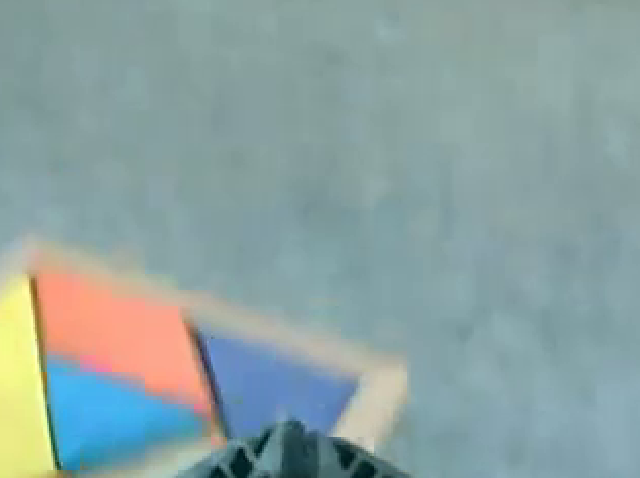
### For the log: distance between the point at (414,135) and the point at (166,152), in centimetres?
8.3 cm.

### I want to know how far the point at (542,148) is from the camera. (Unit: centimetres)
30.4 cm.

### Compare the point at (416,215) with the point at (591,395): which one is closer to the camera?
The point at (591,395).

